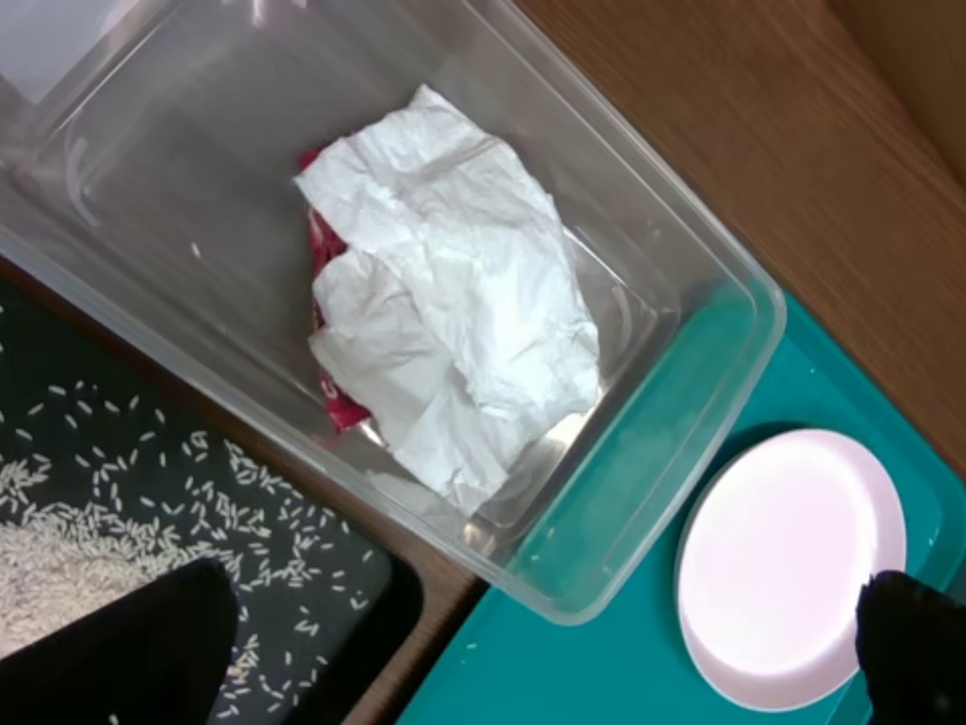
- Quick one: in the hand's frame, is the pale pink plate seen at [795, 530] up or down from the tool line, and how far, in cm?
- The gripper's vertical error to the pale pink plate seen at [795, 530], expressed in its own frame, is 22.5 centimeters down.
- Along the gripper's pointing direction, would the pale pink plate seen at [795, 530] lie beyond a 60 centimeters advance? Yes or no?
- No
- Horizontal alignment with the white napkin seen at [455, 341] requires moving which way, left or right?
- My answer: left.
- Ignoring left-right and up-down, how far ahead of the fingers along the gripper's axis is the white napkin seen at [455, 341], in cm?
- About 20.7 centimeters, forward only.
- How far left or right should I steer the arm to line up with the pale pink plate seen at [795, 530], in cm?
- 16.7 centimeters to the right to line up with the pale pink plate seen at [795, 530].
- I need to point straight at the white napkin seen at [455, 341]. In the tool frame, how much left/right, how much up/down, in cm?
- The in-plane displacement from the gripper axis to the white napkin seen at [455, 341] amounts to 4.4 centimeters to the left and 5.2 centimeters down.
